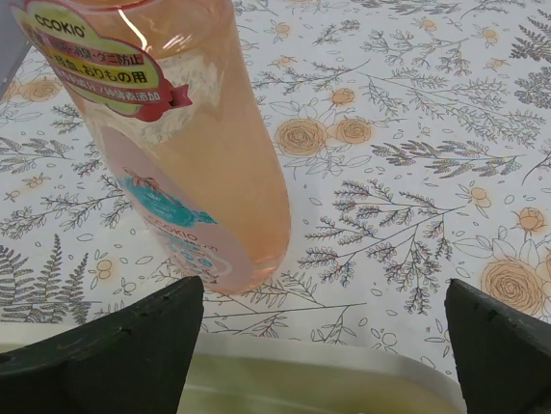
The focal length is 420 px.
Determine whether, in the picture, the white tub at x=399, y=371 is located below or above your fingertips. below
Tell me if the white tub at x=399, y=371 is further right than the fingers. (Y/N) Y
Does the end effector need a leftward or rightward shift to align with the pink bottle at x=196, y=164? left
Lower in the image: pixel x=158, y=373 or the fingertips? pixel x=158, y=373
